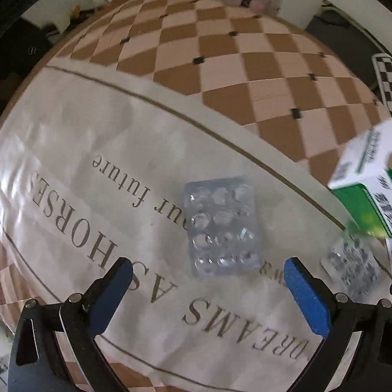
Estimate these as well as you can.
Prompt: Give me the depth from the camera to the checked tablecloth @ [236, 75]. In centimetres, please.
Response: Estimated at 19.7 centimetres.

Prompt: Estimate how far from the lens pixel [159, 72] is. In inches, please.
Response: Somewhere near 7.6 inches.

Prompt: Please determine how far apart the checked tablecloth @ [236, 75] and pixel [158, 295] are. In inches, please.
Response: It's about 10.5 inches.

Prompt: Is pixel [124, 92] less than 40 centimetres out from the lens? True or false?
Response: true

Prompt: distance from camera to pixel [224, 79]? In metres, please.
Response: It's roughly 0.195 metres from the lens.

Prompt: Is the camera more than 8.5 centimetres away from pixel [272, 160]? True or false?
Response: true

